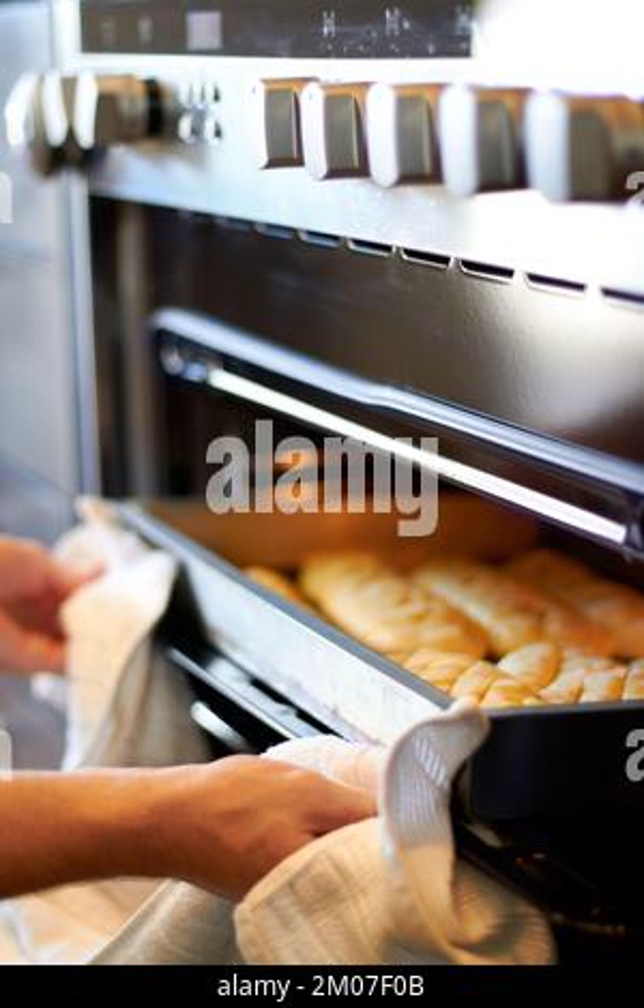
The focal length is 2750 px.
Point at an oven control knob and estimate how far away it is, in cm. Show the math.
Location: (481, 138)
Opposite edges: (481, 89), (481, 191)
Size in pixels = 191 - 89 = 102 px
Physical size ≈ 5.2 cm
Depth = focal length * physical size / size in pixels = 2750 * 5.2 / 102 = 140.2 cm
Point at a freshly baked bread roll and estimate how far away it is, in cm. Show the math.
Location: (507, 608)
Opposite edges: (417, 569), (608, 650)
Size in pixels = sqrt((608 - 417)^2 + (650 - 569)^2) = 207 px
Physical size ≈ 14.3 cm
Depth = focal length * physical size / size in pixels = 2750 * 14.3 / 207 = 190.0 cm
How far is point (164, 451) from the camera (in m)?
2.202
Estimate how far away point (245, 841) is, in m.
1.495
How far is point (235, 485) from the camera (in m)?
2.100
